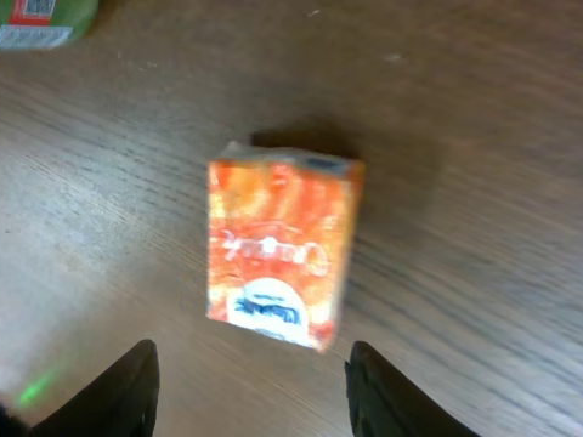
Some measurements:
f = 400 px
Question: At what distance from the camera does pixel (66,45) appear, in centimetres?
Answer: Roughly 17.0 centimetres

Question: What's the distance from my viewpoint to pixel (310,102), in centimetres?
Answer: Roughly 14.5 centimetres

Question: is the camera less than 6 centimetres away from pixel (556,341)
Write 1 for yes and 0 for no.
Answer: 0

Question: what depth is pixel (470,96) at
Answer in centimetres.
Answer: Roughly 12.9 centimetres

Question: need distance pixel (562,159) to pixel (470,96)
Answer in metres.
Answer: Roughly 0.033 metres

